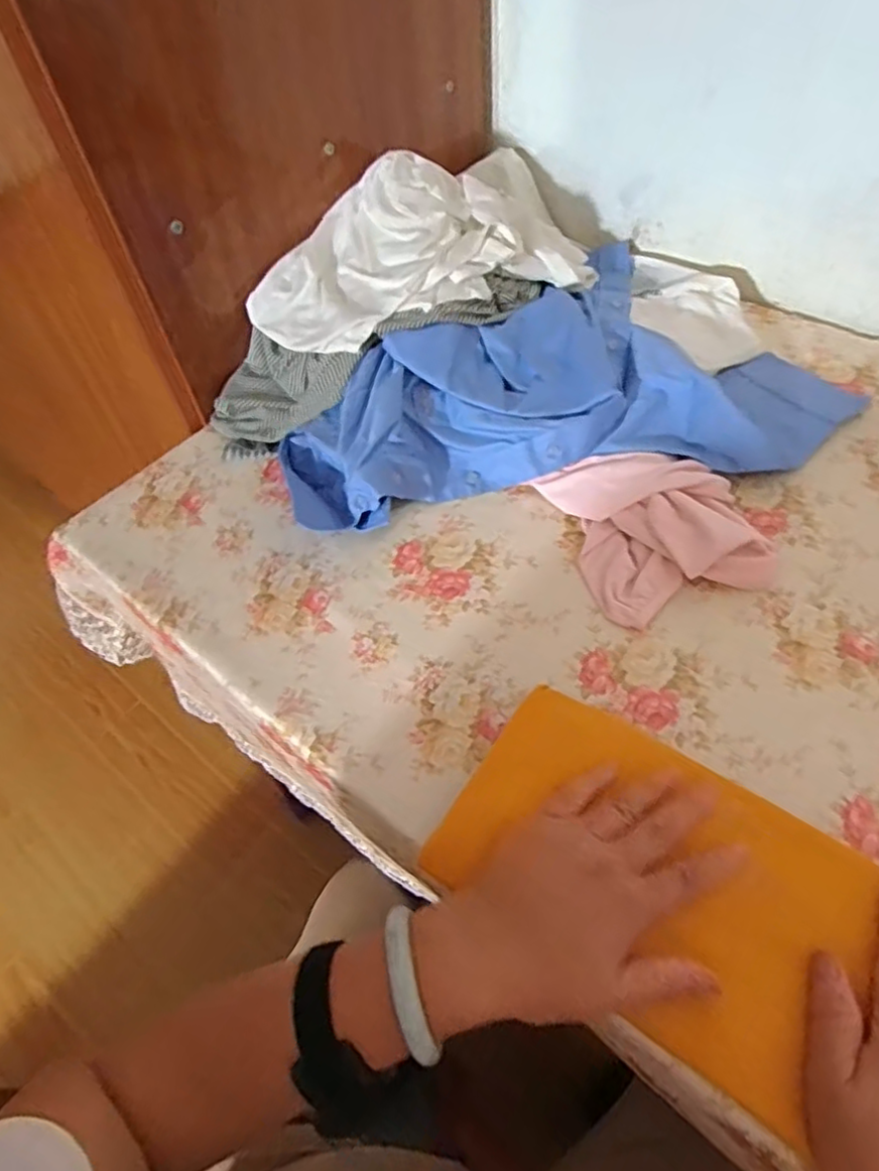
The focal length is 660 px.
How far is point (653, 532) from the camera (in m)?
0.528
